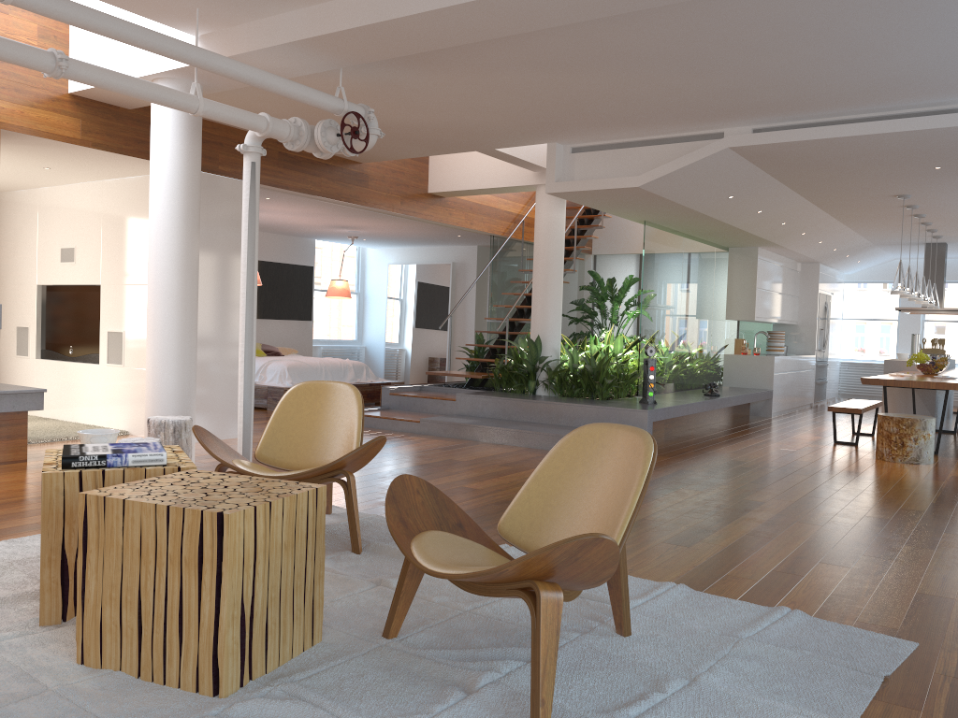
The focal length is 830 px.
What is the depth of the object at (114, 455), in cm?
299.6
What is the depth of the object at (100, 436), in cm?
319.5
